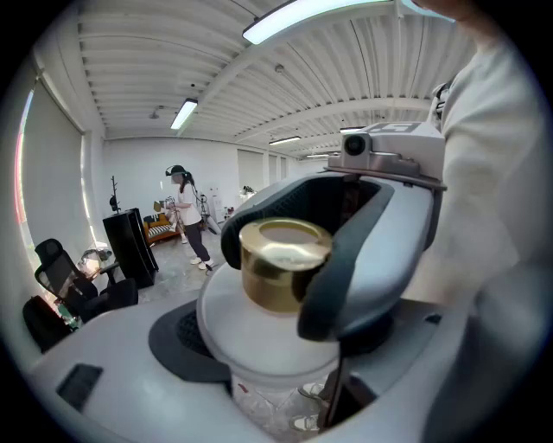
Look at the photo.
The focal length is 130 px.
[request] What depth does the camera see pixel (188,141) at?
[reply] 10.6 ft.
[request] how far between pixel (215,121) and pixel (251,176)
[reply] 9.4 ft.
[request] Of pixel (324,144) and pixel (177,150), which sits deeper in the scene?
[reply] Pixel (324,144).
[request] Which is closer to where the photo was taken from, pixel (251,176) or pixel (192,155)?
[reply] Pixel (192,155).
